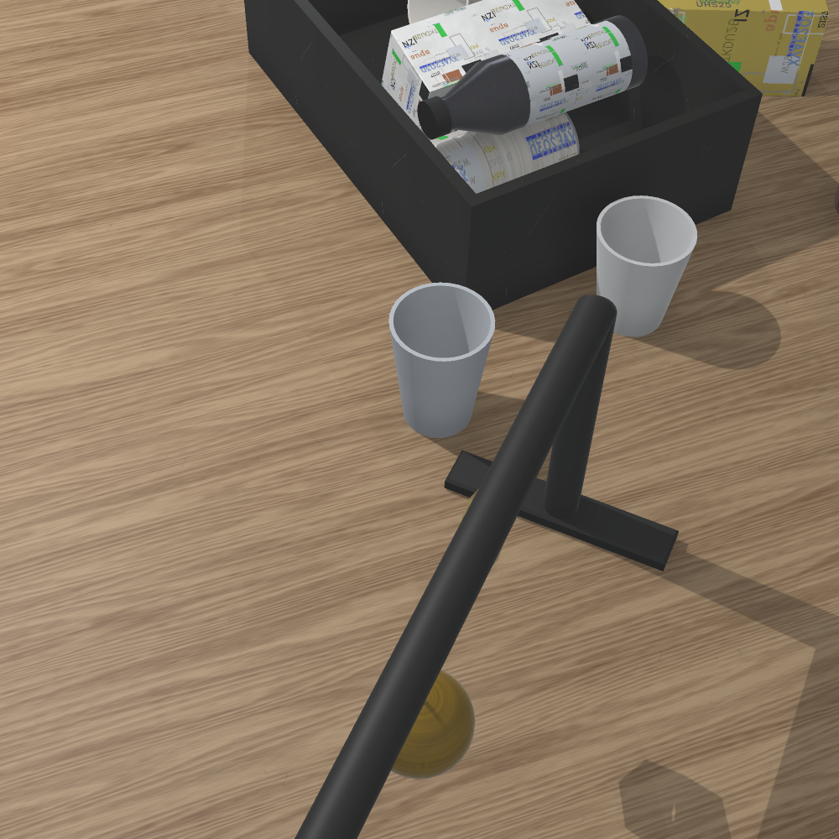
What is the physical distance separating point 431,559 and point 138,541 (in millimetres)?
198

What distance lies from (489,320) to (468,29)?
32.0cm

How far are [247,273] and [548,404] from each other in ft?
1.392

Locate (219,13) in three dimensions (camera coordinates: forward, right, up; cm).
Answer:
(128.6, -18.9, 38.3)

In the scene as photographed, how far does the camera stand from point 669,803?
0.814m

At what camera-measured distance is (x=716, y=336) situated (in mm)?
1046

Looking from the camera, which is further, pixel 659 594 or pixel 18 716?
pixel 659 594

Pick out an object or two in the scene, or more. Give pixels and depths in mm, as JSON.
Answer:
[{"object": "bottle", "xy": [540, 80], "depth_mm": 1045}]

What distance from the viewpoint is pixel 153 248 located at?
1091mm

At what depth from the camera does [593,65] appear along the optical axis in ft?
3.482

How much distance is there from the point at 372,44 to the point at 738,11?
330 millimetres

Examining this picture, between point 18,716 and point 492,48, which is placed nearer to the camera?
point 18,716

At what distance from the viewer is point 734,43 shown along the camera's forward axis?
3.879 ft

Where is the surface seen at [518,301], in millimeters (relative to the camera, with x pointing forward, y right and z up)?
(1064, 77, 92)

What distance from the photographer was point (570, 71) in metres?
1.054

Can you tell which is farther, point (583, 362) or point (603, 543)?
point (603, 543)

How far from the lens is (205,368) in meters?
1.015

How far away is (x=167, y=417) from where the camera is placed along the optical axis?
98.6 cm
